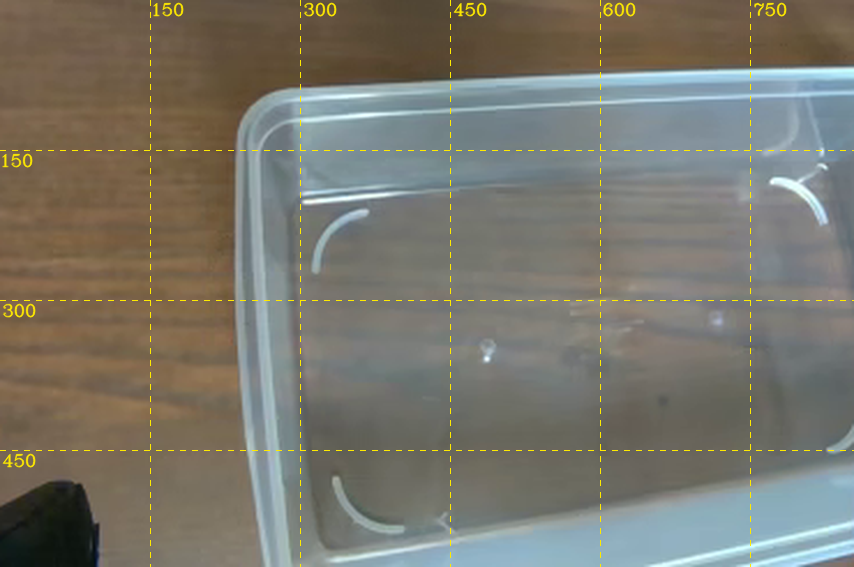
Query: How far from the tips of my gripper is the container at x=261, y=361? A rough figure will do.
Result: 16 cm
